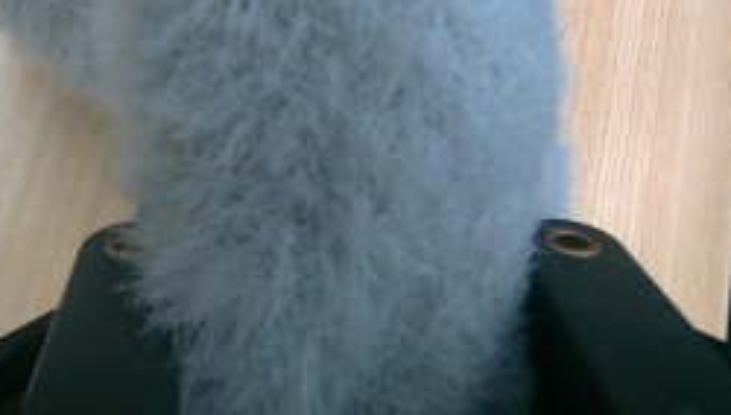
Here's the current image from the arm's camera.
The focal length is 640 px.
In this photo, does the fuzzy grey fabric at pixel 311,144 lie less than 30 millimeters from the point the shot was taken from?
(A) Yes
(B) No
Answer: B
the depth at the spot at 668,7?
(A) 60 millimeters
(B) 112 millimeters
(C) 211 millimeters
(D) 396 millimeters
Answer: C
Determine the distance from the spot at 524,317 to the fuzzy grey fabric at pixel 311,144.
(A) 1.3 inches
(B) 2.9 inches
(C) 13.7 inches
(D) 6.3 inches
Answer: A
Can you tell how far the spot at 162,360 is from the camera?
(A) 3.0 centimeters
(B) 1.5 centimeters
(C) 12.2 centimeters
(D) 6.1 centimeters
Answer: D
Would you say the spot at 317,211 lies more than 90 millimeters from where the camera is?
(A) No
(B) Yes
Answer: A
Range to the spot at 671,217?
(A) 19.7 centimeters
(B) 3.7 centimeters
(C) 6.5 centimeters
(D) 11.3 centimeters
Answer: A
